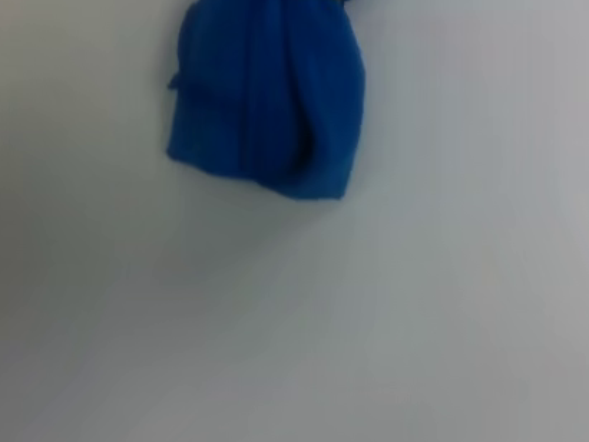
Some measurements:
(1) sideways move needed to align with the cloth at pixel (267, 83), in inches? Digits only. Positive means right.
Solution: -0.5
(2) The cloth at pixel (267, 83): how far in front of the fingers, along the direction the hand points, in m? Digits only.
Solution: 0.181
